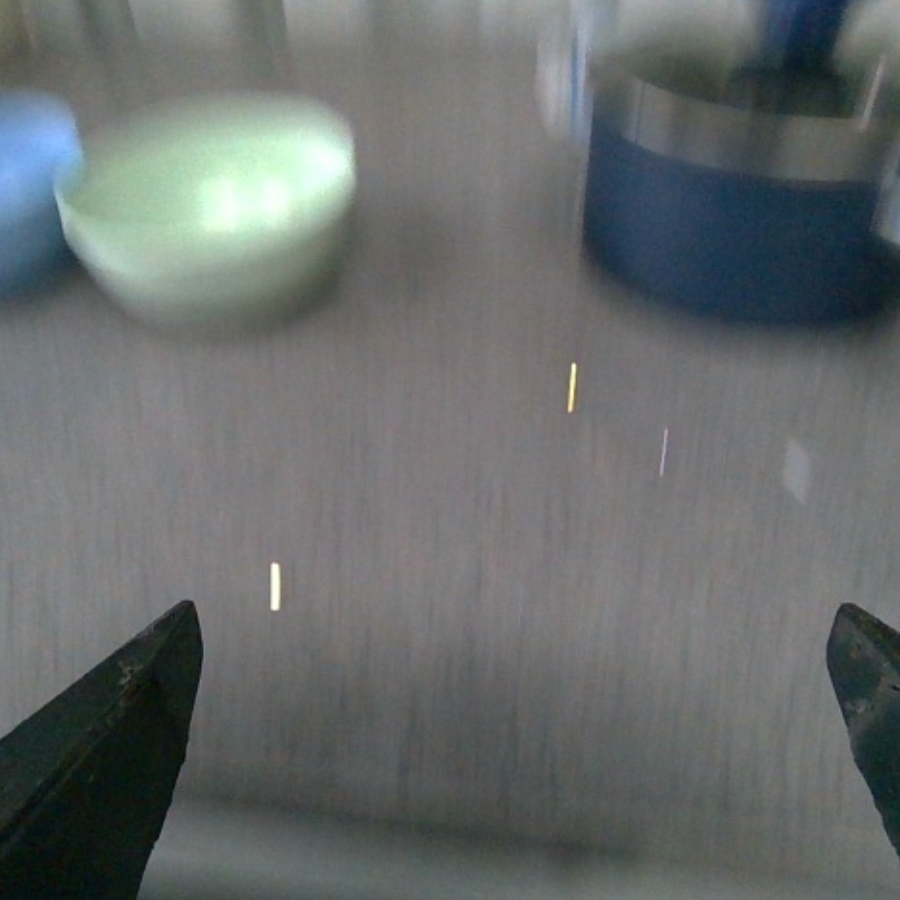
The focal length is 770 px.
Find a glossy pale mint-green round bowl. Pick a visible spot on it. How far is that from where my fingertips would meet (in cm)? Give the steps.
Where the fingertips would meet: at (496, 622), depth ≈ 10.0 cm
Glossy pale mint-green round bowl: at (208, 206), depth ≈ 40.2 cm
Forward = object depth − fingertip depth = 40.2 − 10.0 = 30.2 cm
Right of the fingertips ≈ -12.8 cm
Down from the fingertips ≈ -15.2 cm
Total distance = √(forward² + right² + down²) = √(30.2² + (-12.8)² + (-15.2)²) = 36.2 cm
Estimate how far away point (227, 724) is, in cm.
21.7
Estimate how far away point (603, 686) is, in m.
0.221
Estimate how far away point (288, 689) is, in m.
0.224
